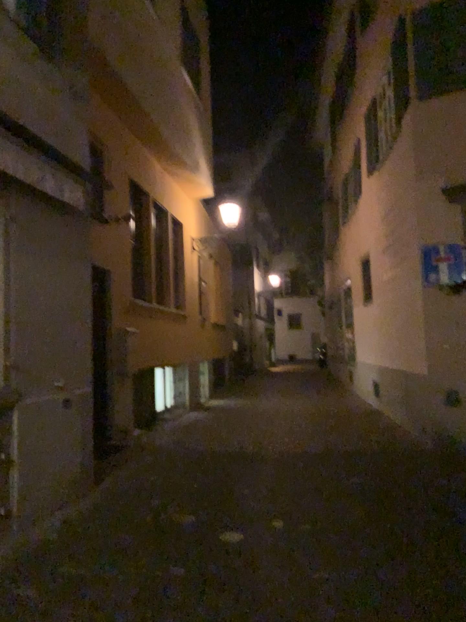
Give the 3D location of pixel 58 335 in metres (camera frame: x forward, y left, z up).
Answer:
(4.68, 1.60, -0.29)

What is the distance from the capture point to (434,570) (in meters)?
3.23

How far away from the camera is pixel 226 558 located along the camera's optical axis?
137 inches

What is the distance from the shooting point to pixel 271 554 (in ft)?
11.6

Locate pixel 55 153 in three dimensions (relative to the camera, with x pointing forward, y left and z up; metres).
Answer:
(4.45, 1.54, 1.32)

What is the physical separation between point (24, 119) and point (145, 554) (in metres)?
3.56

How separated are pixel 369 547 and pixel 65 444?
2726 mm

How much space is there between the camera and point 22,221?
4.20 metres

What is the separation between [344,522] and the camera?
4059 mm

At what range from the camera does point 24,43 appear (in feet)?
14.2

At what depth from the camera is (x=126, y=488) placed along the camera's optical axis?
4.95 m

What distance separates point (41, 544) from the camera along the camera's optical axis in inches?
144

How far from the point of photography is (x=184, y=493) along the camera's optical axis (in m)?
4.84

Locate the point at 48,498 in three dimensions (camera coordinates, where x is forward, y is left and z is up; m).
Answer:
(4.28, 1.54, -1.63)
